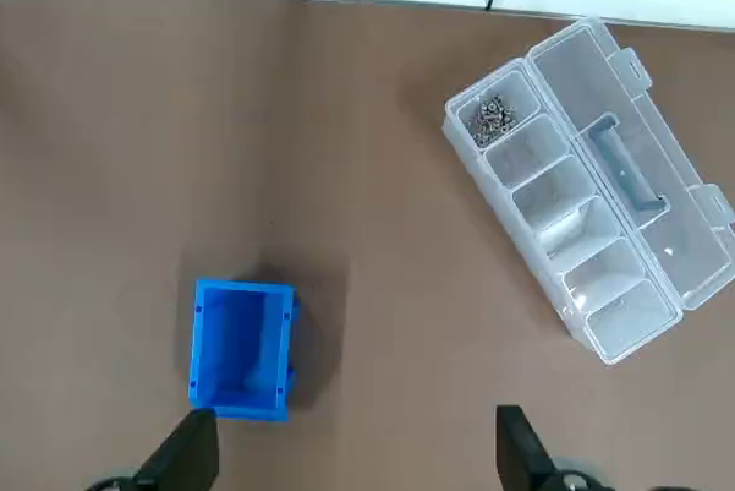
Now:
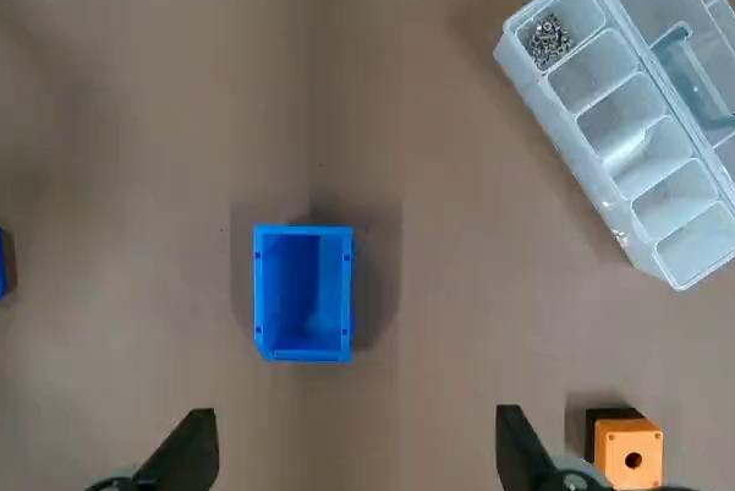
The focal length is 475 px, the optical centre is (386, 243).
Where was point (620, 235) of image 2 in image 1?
[560, 308]
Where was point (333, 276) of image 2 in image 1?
[276, 333]
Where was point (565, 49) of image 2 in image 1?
[508, 129]
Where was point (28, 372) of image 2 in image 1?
out of view
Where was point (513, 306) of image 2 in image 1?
[453, 372]
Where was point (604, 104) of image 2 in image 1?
[543, 182]
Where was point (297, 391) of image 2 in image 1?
[232, 450]
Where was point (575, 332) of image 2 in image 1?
[515, 401]
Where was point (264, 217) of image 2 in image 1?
[213, 271]
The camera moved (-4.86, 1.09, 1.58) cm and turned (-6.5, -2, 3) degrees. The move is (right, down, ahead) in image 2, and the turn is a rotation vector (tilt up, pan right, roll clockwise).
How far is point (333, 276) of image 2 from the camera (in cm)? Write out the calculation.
Same point in image 1: (276, 333)
Lens distortion: small
With the camera's turn undone = (276, 333) rotated by (6.5, 2, -3) degrees = (298, 283)
Parallax in x = 298 - 333 = -35 px
Pixels from centre = 298 - 386 = -88 px
Depth = (focal length * move right - pixels from centre * move ahead) / parallax = (475 * (-4.86) - (-88) * 1.58) / (-35) = (-2308.5 - (-139.04)) / (-35) = -2169.46 / (-35) = 62.0 cm
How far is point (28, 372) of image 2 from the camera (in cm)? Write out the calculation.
Same point in image 1: out of view, so can't triangulate
Depth: about 64.7 cm
